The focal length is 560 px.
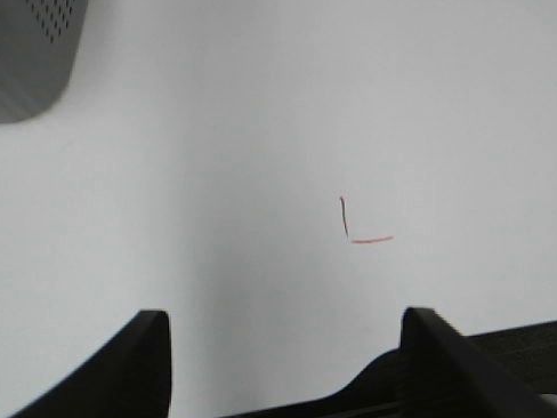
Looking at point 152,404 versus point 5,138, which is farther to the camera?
point 5,138

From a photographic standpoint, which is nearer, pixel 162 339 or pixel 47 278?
pixel 162 339

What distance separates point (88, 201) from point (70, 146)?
0.041 m

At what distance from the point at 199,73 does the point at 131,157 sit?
0.079m

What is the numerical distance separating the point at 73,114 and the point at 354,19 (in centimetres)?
22.1

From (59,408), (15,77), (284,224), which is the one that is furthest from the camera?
(284,224)

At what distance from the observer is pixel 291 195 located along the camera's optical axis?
16.03 inches

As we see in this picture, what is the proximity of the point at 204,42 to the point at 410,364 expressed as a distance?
35.2 cm

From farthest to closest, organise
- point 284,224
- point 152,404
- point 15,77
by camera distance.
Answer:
point 284,224 > point 15,77 > point 152,404

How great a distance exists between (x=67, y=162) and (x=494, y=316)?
1.057ft

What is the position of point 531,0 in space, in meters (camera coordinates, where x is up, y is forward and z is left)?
(0.168, 0.453, -0.203)

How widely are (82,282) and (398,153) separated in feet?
0.796

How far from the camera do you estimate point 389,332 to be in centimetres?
39.8

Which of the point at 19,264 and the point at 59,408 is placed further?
the point at 19,264

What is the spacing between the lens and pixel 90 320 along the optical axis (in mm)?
378

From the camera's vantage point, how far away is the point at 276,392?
1.257ft

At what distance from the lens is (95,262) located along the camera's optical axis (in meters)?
0.385

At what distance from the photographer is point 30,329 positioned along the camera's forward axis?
373 mm

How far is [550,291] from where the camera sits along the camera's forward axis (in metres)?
0.416

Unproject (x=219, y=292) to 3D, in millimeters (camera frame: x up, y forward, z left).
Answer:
(-58, 390, 41)

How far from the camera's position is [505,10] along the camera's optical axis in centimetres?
44.9

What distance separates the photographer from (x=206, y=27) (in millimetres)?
421

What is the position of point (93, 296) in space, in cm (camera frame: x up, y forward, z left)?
(-5.8, 38.1, 12.4)
